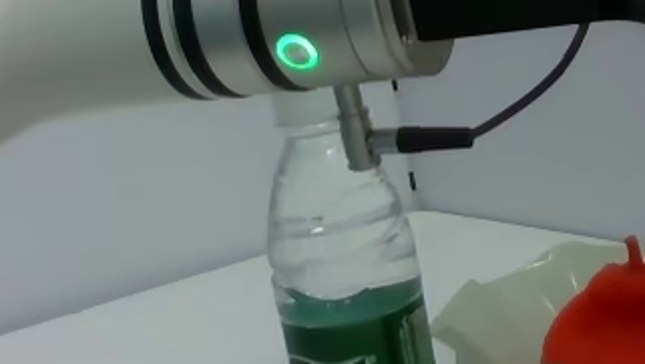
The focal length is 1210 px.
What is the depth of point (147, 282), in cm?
95.5
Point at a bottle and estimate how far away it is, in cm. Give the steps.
Position in the image: (342, 244)
Edges: (280, 313), (421, 289)
Span in pixels = sqrt((421 - 280)**2 + (313 - 289)**2) = 143 px
Physical span ~ 5.7 cm
Depth = focal length * physical span / span in pixels = 1210 * 5.7 / 143 = 48.2 cm
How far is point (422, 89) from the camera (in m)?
1.01
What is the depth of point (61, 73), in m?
0.44
